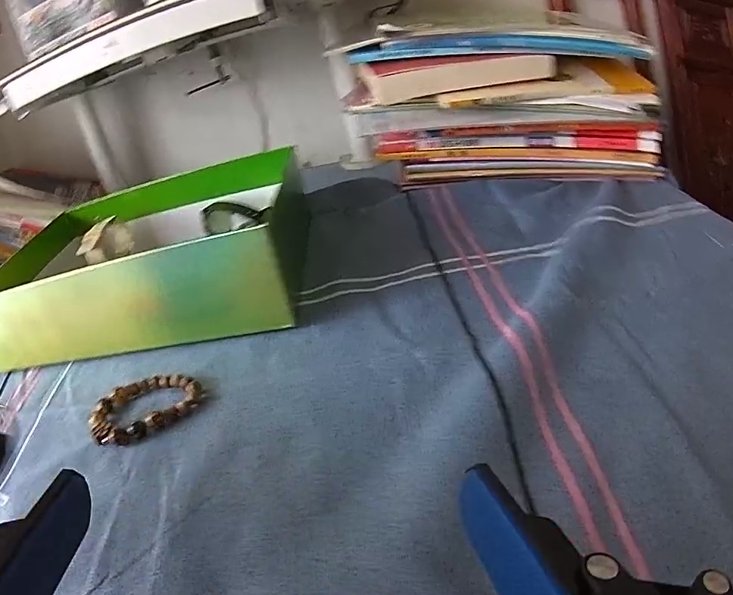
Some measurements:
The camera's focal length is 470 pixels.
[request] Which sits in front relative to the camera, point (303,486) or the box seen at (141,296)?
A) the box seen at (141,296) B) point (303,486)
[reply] B
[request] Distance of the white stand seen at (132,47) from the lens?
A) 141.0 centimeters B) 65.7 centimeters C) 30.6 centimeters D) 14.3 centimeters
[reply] C
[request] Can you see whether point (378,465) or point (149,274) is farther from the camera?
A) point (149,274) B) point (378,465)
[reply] A
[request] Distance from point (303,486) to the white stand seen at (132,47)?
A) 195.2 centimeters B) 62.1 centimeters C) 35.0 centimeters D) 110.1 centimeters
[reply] C
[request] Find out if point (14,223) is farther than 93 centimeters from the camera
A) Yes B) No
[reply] B
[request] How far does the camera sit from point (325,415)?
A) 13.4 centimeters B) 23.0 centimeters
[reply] B
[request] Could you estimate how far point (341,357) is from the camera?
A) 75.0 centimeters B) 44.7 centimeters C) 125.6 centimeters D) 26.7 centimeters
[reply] D
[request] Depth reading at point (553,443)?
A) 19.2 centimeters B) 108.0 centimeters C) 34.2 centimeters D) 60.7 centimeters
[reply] A
